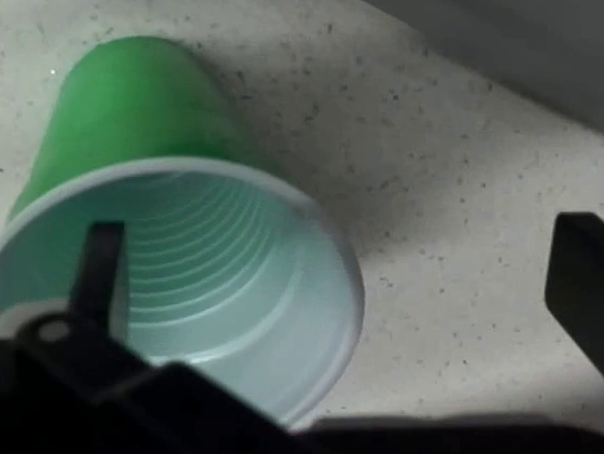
Locate the green cup and estimate the distance from the camera (m).
x=141, y=113, 0.183 m
